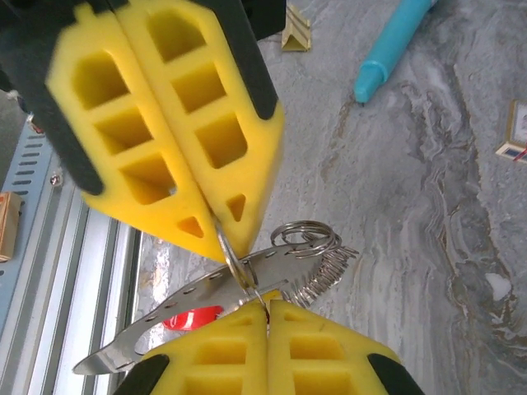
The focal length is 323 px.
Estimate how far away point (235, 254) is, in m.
0.081
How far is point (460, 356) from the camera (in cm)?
23.3
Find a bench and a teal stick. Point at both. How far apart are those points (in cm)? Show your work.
Bench: pixel (395, 205), depth: about 28.8 cm
Teal stick: pixel (395, 37), depth: about 34.5 cm
Gap in the image plane: about 18.3 cm
Depth gap = 34.5 - 28.8 = 5.7 cm
Distance = sqrt(gap in the image plane^2 + depth gap^2) = sqrt(18.3^2 + 5.7^2) = 19.2 cm
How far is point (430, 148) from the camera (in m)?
0.315
